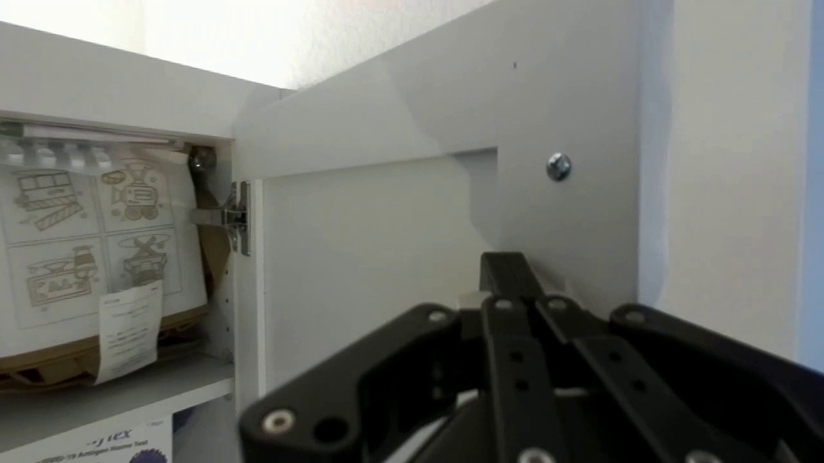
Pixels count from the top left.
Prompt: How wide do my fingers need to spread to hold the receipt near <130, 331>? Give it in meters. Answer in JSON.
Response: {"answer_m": 0.049}

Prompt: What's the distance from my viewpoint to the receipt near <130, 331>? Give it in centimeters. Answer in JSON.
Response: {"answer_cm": 42.3}

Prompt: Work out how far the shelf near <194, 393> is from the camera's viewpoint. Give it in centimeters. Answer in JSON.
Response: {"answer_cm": 42.4}

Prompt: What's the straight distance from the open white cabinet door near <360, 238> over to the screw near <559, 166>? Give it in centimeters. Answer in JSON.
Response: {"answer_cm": 14.6}

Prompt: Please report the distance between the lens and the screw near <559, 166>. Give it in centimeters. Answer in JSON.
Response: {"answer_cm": 16.8}

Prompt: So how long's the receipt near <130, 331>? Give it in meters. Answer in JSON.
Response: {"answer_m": 0.079}

